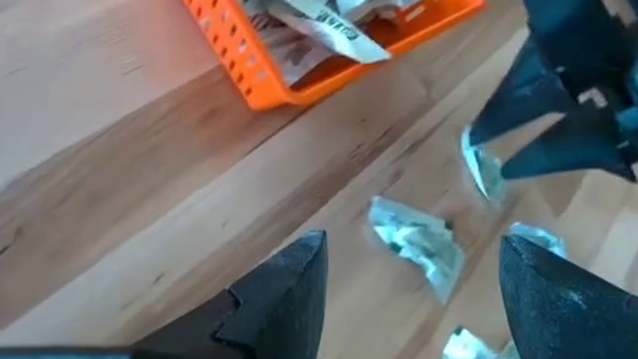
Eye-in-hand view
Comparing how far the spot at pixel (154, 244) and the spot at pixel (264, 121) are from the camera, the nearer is the spot at pixel (154, 244).
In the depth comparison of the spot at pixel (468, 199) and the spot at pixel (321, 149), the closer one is the spot at pixel (321, 149).
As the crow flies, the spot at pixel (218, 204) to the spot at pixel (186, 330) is 16 cm.
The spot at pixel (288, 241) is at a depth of 24 cm.
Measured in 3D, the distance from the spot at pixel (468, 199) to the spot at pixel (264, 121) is 15 cm.
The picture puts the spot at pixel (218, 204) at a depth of 23 cm.
